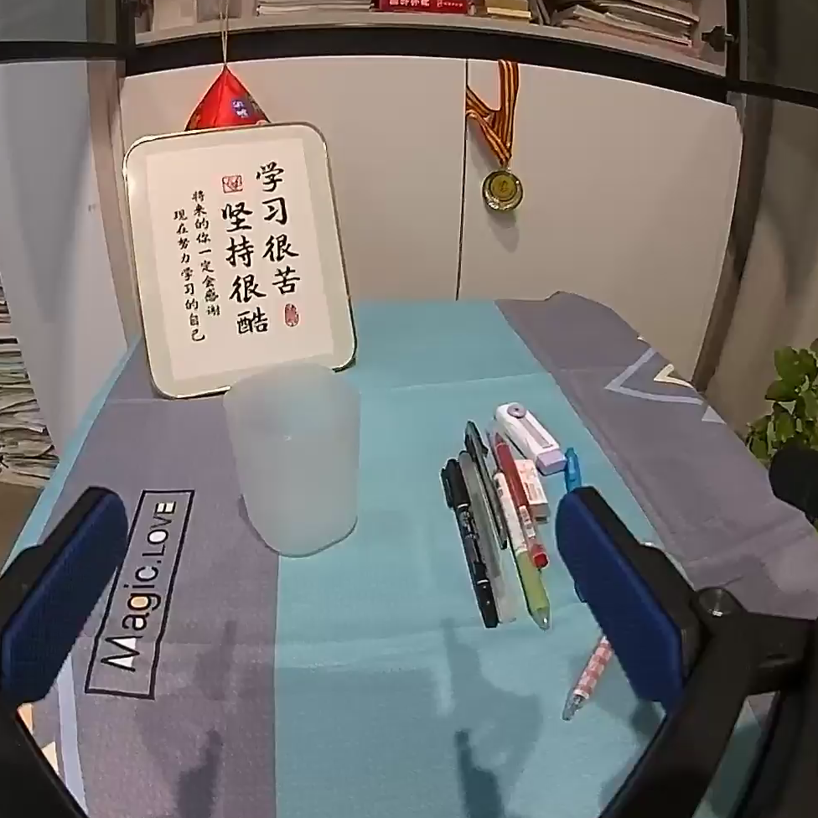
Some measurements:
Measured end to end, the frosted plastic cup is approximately 113 mm.
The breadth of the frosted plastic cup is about 68 mm.
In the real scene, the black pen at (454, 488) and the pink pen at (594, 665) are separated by 158 mm, point to point.
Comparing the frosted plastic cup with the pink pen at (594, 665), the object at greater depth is the frosted plastic cup.
